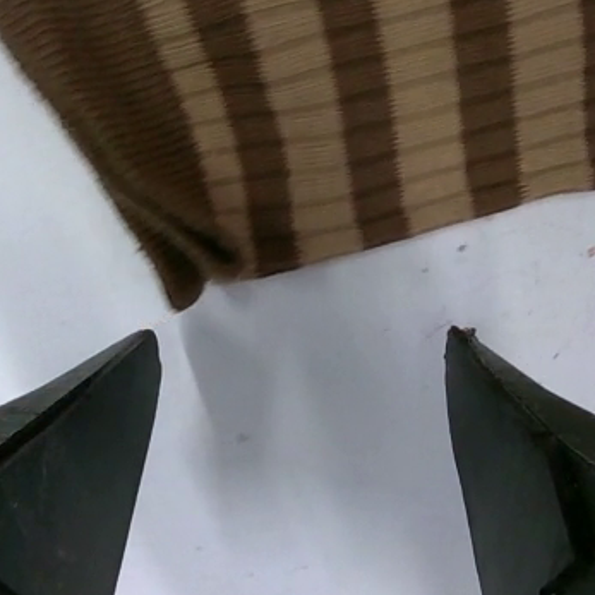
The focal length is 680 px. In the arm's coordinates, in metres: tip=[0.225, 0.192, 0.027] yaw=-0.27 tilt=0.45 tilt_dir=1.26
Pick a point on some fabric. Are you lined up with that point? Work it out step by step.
Fabric: pixel (326, 57)
Where the gripper would land: (300, 306)
Error right in the picture: about 0.006 m
Error up in the picture: about 0.061 m
Picture right, in the arm's axes = (cos(yaw), sin(yaw)) = (cos(-0.27), sin(-0.27)) = (0.964, -0.267)
Picture up, in the arm's axes = (-sin(yaw), cos(yaw)) = (0.267, 0.964)
Move = error right * picture right + error up * picture up = 0.006 * (0.964, -0.267) + 0.061 * (0.267, 0.964) = (0.022, 0.057) m
New position = tip + move = (0.225, 0.192) + (0.022, 0.057) = (0.247, 0.249) m
Distance to move = sqrt(0.022^2 + 0.057^2) = 0.061 m
Lined up (within 0.02 m)? 0.061 >= 0.02, so no
